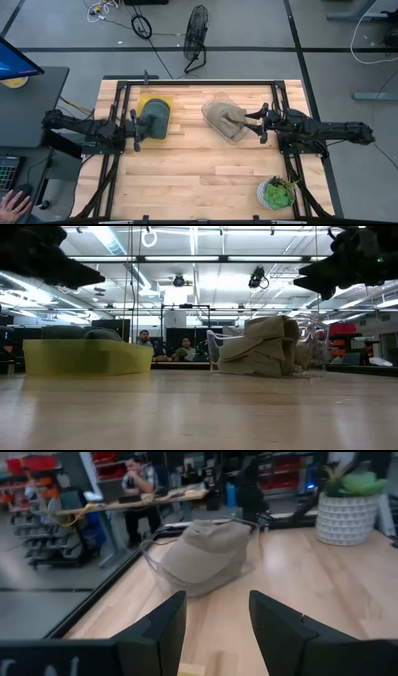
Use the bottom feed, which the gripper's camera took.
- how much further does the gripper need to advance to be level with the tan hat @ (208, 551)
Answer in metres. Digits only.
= 0.314
